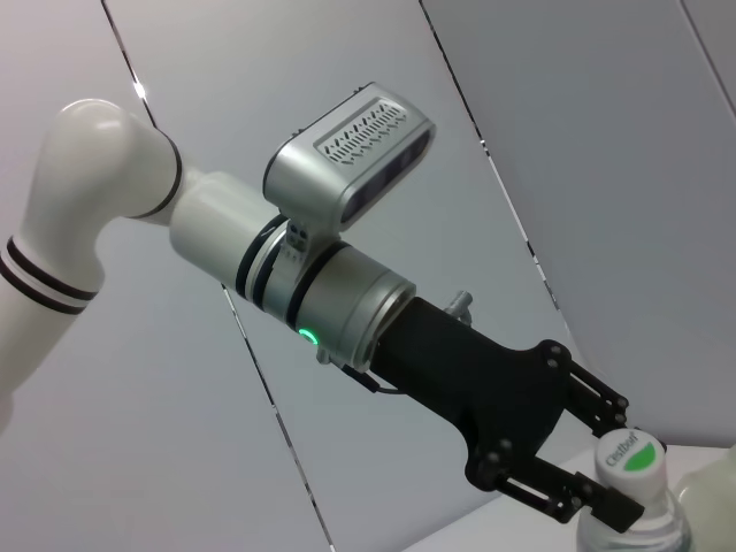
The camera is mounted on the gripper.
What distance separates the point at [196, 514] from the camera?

about 818 millimeters

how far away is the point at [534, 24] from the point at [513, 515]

about 554 millimeters

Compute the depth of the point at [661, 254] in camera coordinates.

about 727 millimeters

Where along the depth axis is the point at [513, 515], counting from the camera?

about 808 millimeters

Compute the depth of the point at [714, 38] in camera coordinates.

about 569 millimeters

